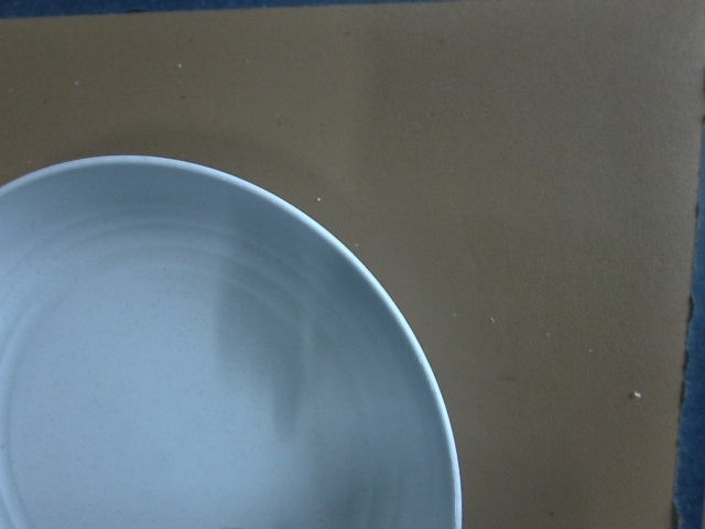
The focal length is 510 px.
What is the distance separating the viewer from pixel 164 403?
0.654 feet

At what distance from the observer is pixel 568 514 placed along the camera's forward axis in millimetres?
182

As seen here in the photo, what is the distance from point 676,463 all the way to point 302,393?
0.437 feet

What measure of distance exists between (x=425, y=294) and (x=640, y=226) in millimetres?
76

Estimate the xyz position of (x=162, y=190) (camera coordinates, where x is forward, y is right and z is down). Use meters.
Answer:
(0.176, -0.066, -0.025)

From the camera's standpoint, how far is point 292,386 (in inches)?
7.49

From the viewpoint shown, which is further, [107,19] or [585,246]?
[107,19]

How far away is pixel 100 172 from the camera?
0.567 ft

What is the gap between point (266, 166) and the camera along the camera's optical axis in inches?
7.61

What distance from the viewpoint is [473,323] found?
18.4cm

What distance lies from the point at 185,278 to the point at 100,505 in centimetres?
10.1

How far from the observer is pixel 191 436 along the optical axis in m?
0.198

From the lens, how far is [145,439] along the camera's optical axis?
0.201 meters

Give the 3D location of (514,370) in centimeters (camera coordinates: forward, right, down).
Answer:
(18.2, 5.8, 3.9)

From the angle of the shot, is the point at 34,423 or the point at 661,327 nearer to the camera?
the point at 661,327

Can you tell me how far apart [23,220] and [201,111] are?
0.075 metres

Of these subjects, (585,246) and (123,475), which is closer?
(585,246)

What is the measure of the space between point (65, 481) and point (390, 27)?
0.219m

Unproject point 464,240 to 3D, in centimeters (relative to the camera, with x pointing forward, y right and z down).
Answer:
(18.3, 4.0, -0.8)

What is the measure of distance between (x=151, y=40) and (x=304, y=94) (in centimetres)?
6.5

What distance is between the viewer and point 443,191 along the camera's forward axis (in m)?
0.183
